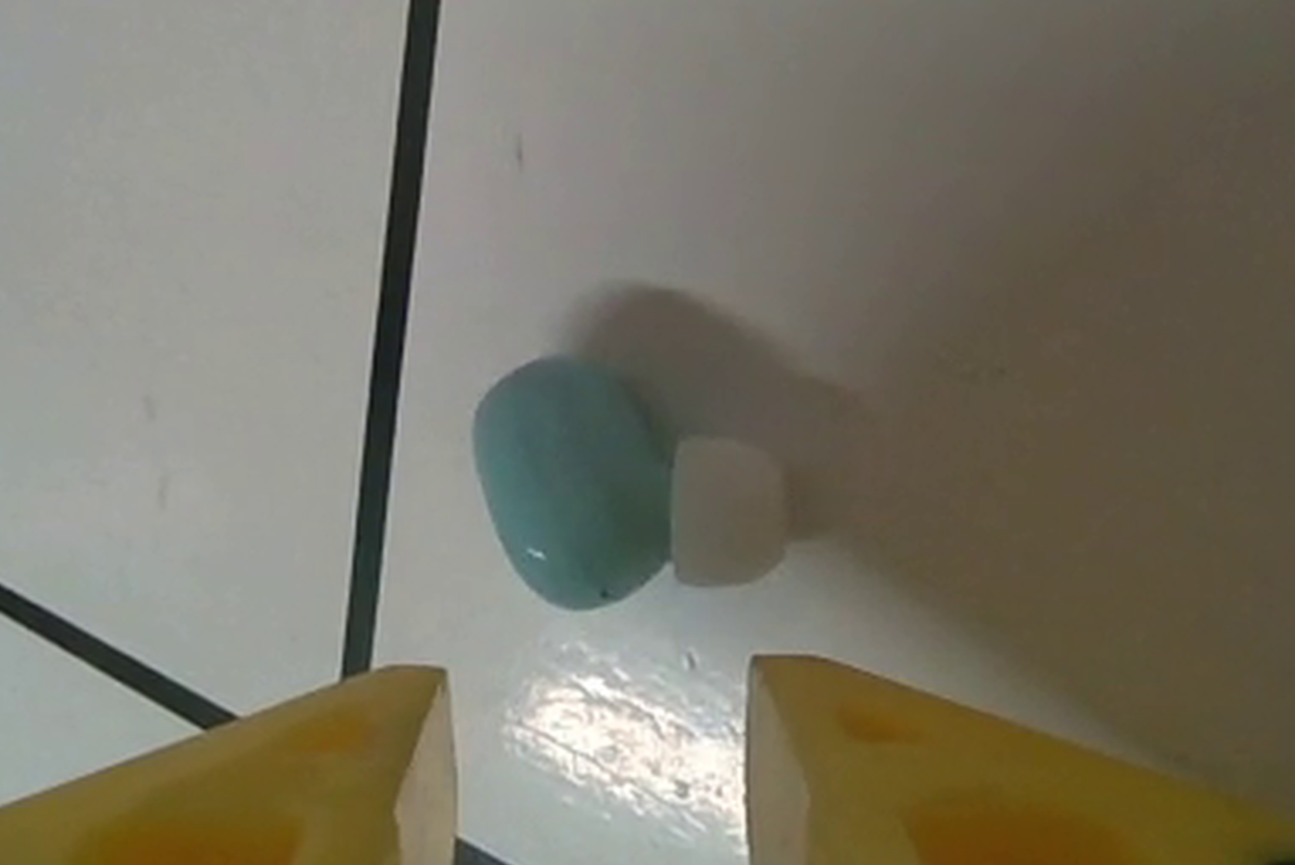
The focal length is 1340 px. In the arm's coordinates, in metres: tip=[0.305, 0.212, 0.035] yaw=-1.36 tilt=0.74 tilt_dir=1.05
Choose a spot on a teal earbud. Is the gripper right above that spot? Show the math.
Teal earbud: at (581, 479)
Going straight down, the gripper lands at: (757, 646)
Offset right in the picture ≈ -0.010 m
Offset up in the picture ≈ 0.015 m
Picture right, in the arm's axes = (cos(yaw), sin(yaw)) = (cos(-1.36), sin(-1.36)) = (0.209, -0.978)
Picture up, in the arm's axes = (-sin(yaw), cos(yaw)) = (0.978, 0.209)
Move = offset right × picture right + offset up × picture up = -0.010 × (0.209, -0.978) + 0.015 × (0.978, 0.209) = (0.013, 0.013) m
Target = tip + move = (0.305, 0.212) + (0.013, 0.013) = (0.318, 0.225) m
Distance to move = √(0.013² + 0.013²) = 0.018 m
Lined up (within 0.02 m)? 0.018 < 0.02, so yes
